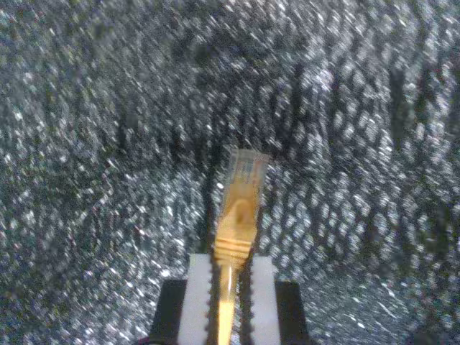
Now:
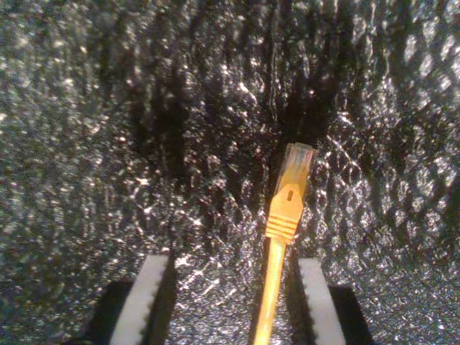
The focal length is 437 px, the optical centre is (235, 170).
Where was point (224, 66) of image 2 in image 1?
[207, 125]
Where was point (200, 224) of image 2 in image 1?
[180, 243]
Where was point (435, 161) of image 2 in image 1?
[354, 196]
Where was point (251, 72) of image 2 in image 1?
[227, 130]
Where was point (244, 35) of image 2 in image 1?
[222, 104]
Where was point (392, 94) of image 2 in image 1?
[325, 149]
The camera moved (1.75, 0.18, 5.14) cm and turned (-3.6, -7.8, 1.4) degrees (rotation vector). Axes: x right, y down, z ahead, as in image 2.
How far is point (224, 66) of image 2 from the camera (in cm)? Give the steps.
Same point in image 1: (207, 125)
Lens distortion: small
With the camera's turn undone = (207, 125) rotated by (3.6, 7.8, -1.4) degrees = (265, 97)
Disparity in x = 265 - 224 = 41 px
Pixels from centre = 265 - 235 = 30 px
Depth = (focal length * move right - pixels from centre * move ahead) / disparity = (437 * 1.75 - 30 * 5.14) / 41 = (764.75 - 154.2) / 41 = 610.55 / 41 = 14.9 cm
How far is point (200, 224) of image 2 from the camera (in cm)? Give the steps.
Same point in image 1: (180, 243)
Lens distortion: small
With the camera's turn undone = (180, 243) rotated by (3.6, 7.8, -1.4) degrees = (241, 215)
Disparity in x = 241 - 200 = 41 px
Pixels from centre = 241 - 235 = 6 px
Depth = (focal length * move right - pixels from centre * move ahead) / disparity = (437 * 1.75 - 6 * 5.14) / 41 = (764.75 - 30.84) / 41 = 733.91 / 41 = 17.9 cm
